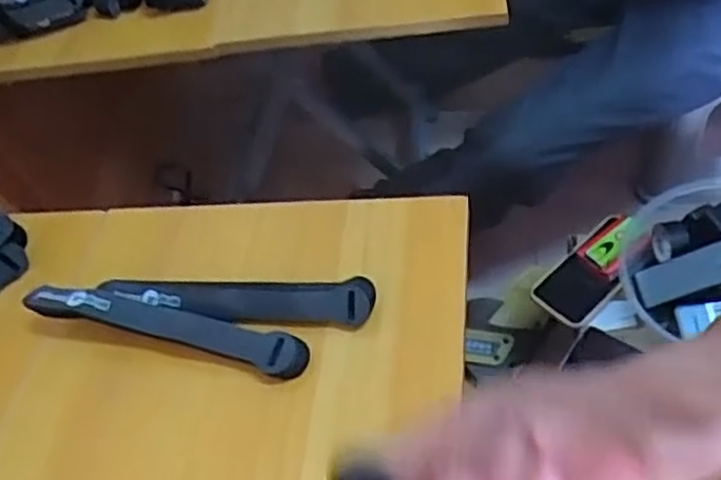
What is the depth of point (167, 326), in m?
0.464
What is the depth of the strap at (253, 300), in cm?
49.5
